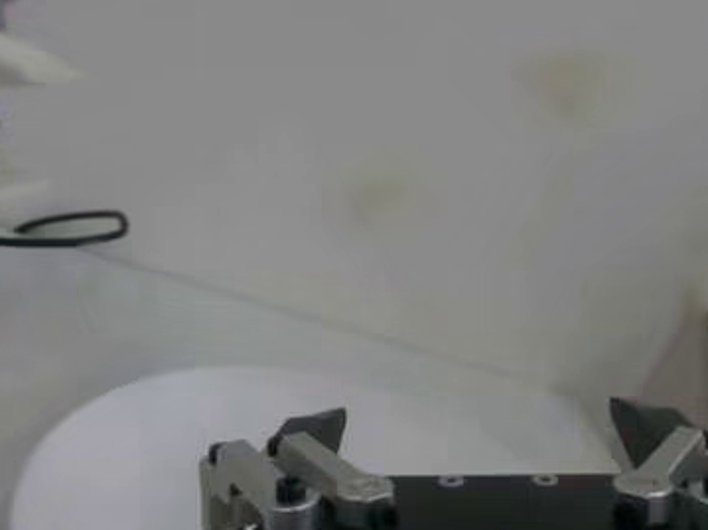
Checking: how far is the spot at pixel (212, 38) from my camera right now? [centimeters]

Looks like 67.1 cm.

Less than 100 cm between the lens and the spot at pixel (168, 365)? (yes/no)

Yes

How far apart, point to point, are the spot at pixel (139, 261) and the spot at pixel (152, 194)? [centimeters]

7.1 cm

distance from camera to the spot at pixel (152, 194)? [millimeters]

Roughly 698 mm.

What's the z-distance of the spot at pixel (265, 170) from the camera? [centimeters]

About 69.2 cm.

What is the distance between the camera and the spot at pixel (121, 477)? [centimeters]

34.8 cm from the camera.

